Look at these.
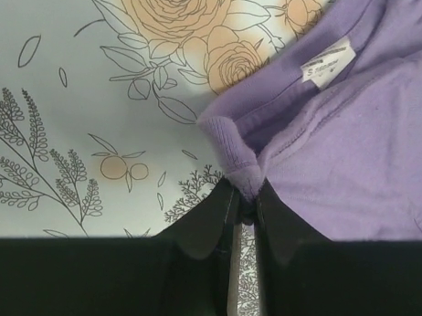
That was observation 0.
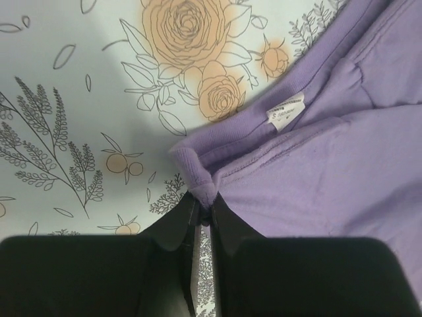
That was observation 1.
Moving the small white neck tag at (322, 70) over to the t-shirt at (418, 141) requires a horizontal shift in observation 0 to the right.
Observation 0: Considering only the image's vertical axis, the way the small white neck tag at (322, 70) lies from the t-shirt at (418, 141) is up.
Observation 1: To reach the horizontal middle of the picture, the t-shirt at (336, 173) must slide left.
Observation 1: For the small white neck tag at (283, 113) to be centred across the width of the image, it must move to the left.
